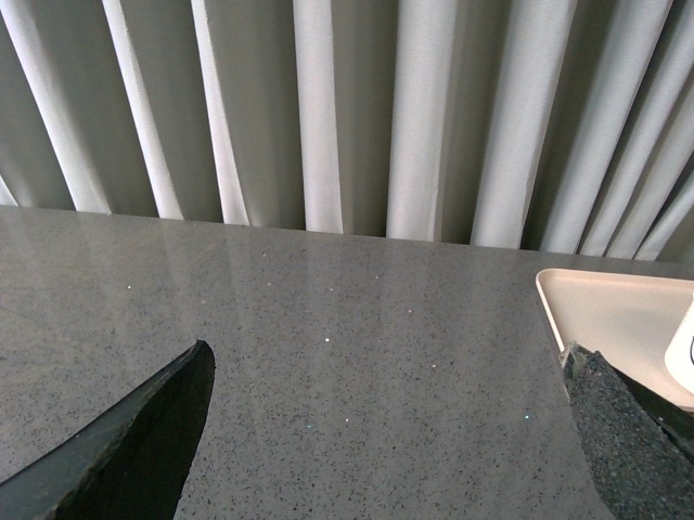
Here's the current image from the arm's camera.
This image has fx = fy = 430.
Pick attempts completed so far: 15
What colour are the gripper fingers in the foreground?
Black or dark grey

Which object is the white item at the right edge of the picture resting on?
A shallow tray

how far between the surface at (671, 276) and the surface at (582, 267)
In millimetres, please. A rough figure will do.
~115 mm

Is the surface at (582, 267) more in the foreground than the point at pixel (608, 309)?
no

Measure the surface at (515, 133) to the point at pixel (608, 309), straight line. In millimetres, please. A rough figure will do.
~247 mm

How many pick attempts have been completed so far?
15 attempts

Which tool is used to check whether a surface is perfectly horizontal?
A spirit level

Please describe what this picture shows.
The picture shows a speckled grey surface in front of a pleated curtain, with a pale tray holding a white object at the right and two dark gripper fingers in the foreground.

